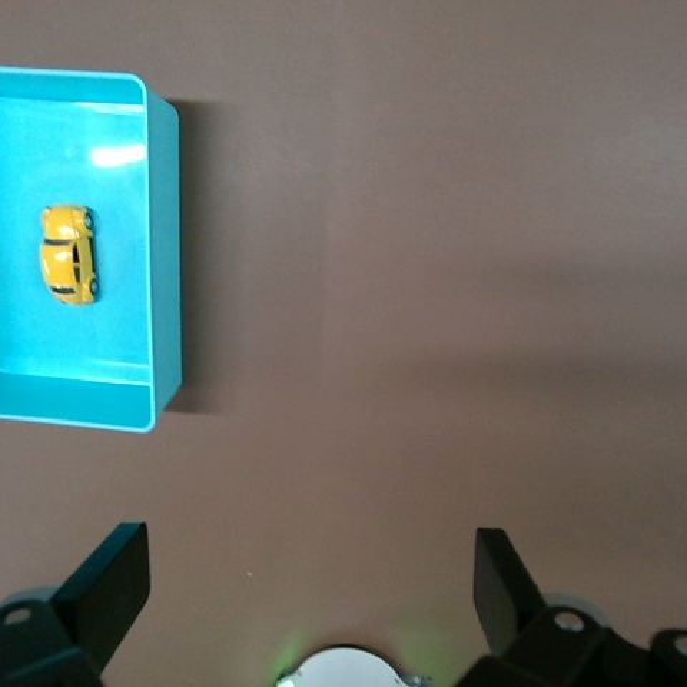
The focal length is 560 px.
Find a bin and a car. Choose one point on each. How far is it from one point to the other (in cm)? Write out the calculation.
Bin: pixel (168, 258), depth ≈ 55.2 cm
Car: pixel (69, 256), depth ≈ 56.5 cm
Difference across the image ≈ 10.6 cm
Depth difference = 56.5 - 55.2 = 1.3 cm
Straight-line distance = √(difference across the image² + depth difference²) = √(10.6² + 1.3²) = 10.7 cm
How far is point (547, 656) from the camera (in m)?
0.095
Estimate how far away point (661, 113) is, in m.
0.526
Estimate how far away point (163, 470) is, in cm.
65.9
